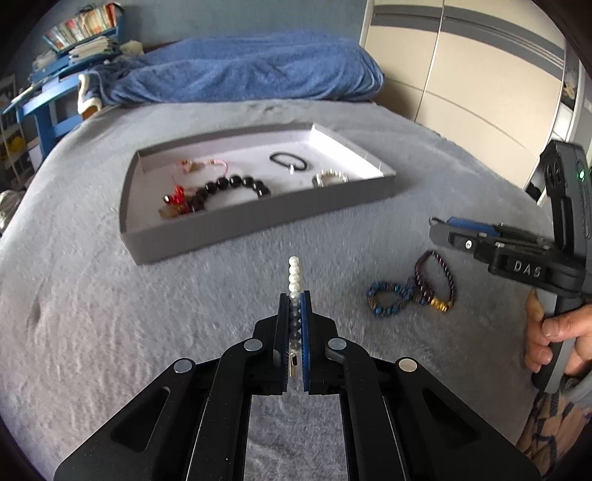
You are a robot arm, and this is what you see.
(1) I want to know how far point (x=287, y=97) is from the camera. No need to be exact.
Solution: about 32 inches
(2) Need depth of point (x=468, y=377) from the camera. No need to be exact.
Solution: about 4 inches
(3) Distance of point (x=172, y=135) from camera < 20 inches?
Solution: yes
(4) camera to point (x=299, y=118) distance pls
No need to be exact.
Solution: about 20 inches
(5) Is it point (x=295, y=172) or point (x=346, y=358) that's closer to the camera?
Solution: point (x=346, y=358)
(6) how far between point (x=335, y=107) and point (x=299, y=118)
No need to be exact.
Solution: about 12 inches
(7) Give the depth of point (x=335, y=107) relative to the camera. No need to be exact.
Solution: about 28 inches
(8) Q: distance between point (x=346, y=358) and point (x=295, y=172)? No need to be exact.
Solution: about 10 inches
